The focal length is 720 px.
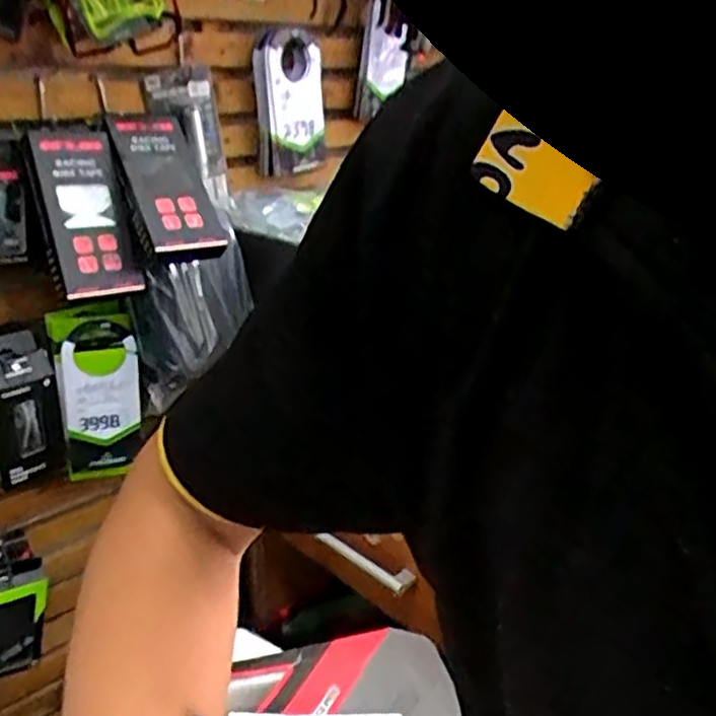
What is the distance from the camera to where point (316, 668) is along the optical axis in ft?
2.52

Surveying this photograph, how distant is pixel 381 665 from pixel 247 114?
0.80 meters

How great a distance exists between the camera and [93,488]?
43.43 inches

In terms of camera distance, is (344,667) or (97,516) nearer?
(344,667)

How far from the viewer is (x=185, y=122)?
995 mm

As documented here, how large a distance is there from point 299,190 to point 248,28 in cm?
24.3

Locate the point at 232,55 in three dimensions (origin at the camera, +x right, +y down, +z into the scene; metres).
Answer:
(-0.184, -0.446, 1.062)

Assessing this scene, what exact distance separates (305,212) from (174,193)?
0.24 metres

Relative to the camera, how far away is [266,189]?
1.11 meters

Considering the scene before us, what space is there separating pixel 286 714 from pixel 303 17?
95.7 centimetres

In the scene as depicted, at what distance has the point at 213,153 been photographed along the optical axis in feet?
3.46

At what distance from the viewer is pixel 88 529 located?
109.2cm

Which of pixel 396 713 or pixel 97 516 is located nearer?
pixel 396 713

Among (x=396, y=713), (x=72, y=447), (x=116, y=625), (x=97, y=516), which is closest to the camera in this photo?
(x=116, y=625)

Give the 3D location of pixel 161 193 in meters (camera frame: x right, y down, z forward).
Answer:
(-0.248, -0.208, 0.910)

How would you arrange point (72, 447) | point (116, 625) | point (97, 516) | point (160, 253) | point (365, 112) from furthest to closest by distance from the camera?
point (365, 112) > point (97, 516) > point (72, 447) > point (160, 253) > point (116, 625)

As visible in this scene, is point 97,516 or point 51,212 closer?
point 51,212

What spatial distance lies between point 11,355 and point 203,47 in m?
0.51

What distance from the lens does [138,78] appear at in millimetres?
980

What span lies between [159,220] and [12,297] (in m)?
0.22

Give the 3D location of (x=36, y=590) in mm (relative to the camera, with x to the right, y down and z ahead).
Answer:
(-415, 300, 930)

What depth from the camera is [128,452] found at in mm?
1006

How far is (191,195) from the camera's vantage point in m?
0.91
